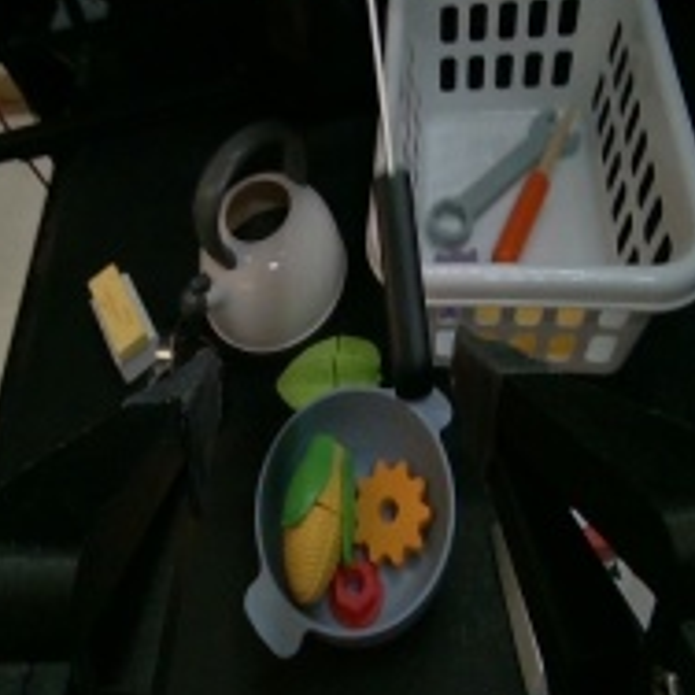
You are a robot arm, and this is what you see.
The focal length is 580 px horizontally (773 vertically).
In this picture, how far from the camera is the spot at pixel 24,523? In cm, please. 7.7
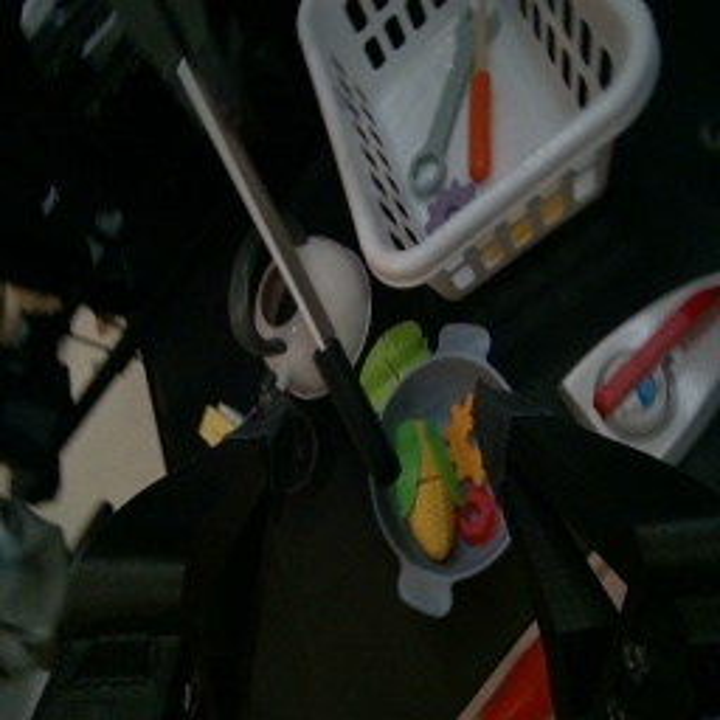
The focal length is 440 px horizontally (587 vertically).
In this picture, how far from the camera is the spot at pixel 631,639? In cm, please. 7.4
